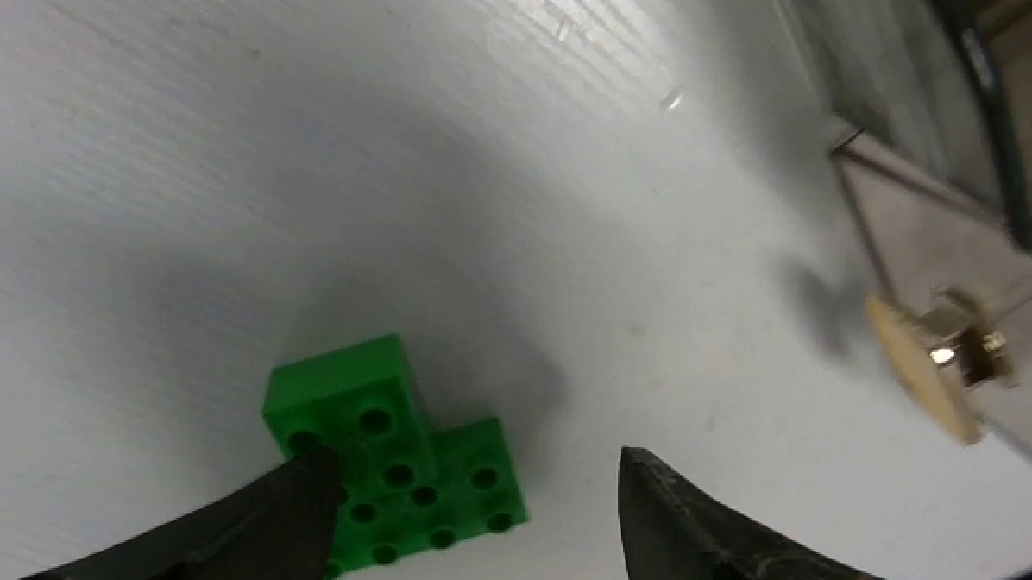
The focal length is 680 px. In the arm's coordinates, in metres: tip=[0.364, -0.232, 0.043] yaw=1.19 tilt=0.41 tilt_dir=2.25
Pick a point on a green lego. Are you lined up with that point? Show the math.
Green lego: pixel (425, 491)
Spot straight below the gripper: (455, 396)
Offset right in the picture ≈ -0.009 m
Offset up in the picture ≈ -0.022 m
Picture right, in the arm's axes = (cos(yaw), sin(yaw)) = (cos(1.19), sin(1.19)) = (0.372, 0.928)
Picture up, in the arm's axes = (-sin(yaw), cos(yaw)) = (-0.928, 0.372)
Move = offset right × picture right + offset up × picture up = -0.009 × (0.372, 0.928) + (-0.022) × (-0.928, 0.372) = (0.017, -0.017) m
Goal = tip + move = (0.364, -0.232) + (0.017, -0.017) = (0.381, -0.249) m
Distance to move = √(0.017² + (-0.017)²) = 0.024 m
Lined up (within 0.02 m)? 0.024 ≥ 0.02, so no
